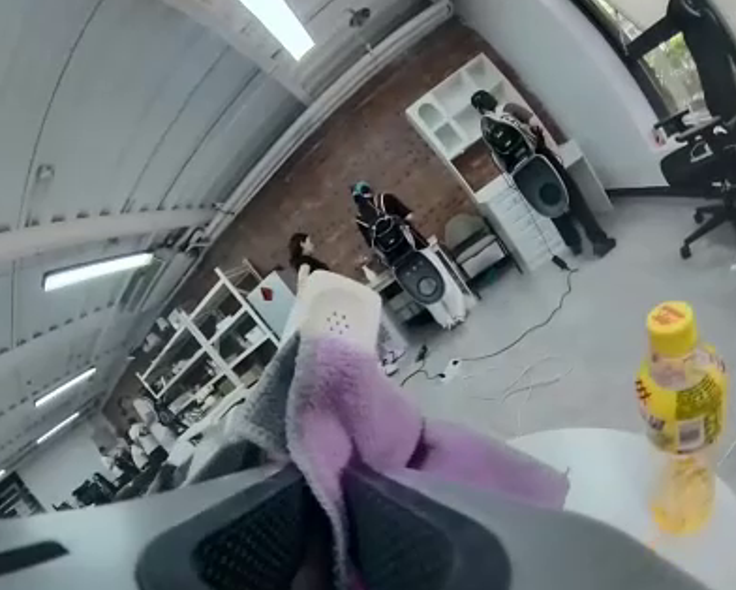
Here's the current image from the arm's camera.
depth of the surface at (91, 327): 320 cm
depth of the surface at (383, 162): 313 cm
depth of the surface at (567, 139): 269 cm
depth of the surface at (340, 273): 361 cm
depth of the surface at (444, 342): 252 cm
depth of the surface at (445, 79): 256 cm
